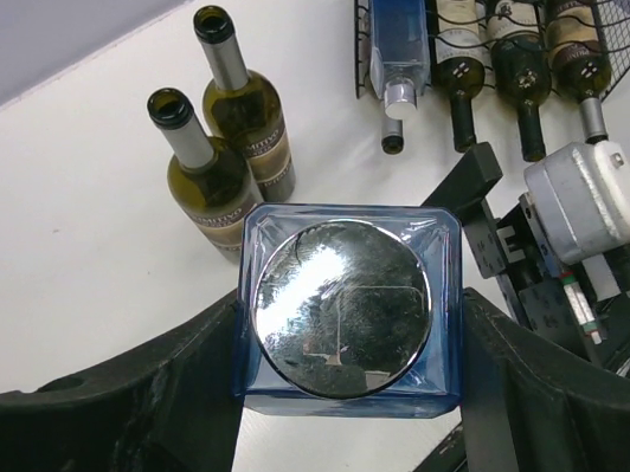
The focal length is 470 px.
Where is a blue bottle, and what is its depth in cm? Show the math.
Position in the image: (399, 69)
Endpoints: (370, 33), (426, 33)
Size in the image = 426 - 370 = 56 px
Actual size ≈ 6.1 cm
Depth = focal length * actual size / size in the image = 470 * 6.1 / 56 = 51.2 cm
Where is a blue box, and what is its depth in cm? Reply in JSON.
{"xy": [348, 333], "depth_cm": 10.7}
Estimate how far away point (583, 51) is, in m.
0.63
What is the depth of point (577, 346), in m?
0.22
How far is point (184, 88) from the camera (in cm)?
65.4
